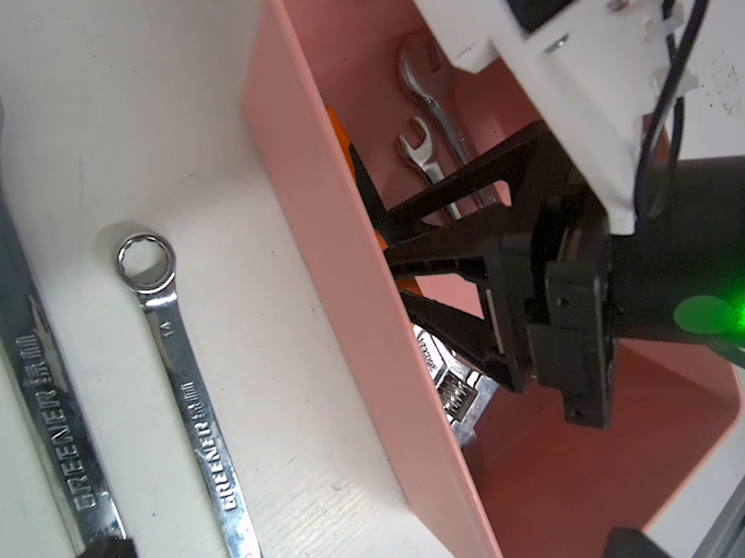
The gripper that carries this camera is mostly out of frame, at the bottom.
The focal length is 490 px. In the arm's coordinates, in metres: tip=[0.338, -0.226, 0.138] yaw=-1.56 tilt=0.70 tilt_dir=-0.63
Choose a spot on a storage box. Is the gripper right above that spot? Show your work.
Storage box: pixel (521, 504)
Spot straight below the gripper: (241, 427)
Offset right in the picture ≈ 0.126 m
Offset up in the picture ≈ -0.040 m
Picture right, in the arm's axes = (cos(yaw), sin(yaw)) = (cos(-1.56), sin(-1.56)) = (0.011, -1.000)
Picture up, in the arm's axes = (-sin(yaw), cos(yaw)) = (1.000, 0.011)
Move = offset right × picture right + offset up × picture up = 0.126 × (0.011, -1.000) + (-0.040) × (1.000, 0.011) = (-0.039, -0.126) m
Goal = tip + move = (0.338, -0.226) + (-0.039, -0.126) = (0.299, -0.352) m
Distance to move = √((-0.039)² + (-0.126)²) = 0.132 m
Lined up (within 0.02 m)? 0.132 ≥ 0.02, so no
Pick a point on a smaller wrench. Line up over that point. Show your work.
Smaller wrench: pixel (418, 154)
Spot straight below the gripper: (241, 427)
Offset right in the picture ≈ 0.086 m
Offset up in the picture ≈ 0.121 m
Picture right, in the arm's axes = (cos(yaw), sin(yaw)) = (cos(-1.56), sin(-1.56)) = (0.011, -1.000)
Picture up, in the arm's axes = (-sin(yaw), cos(yaw)) = (1.000, 0.011)
Move = offset right × picture right + offset up × picture up = 0.086 × (0.011, -1.000) + 0.121 × (1.000, 0.011) = (0.122, -0.085) m
Goal = tip + move = (0.338, -0.226) + (0.122, -0.085) = (0.460, -0.311) m
Distance to move = √(0.122² + (-0.085)²) = 0.149 m
Lined up already (within 0.02 m)? 0.149 ≥ 0.02, so no
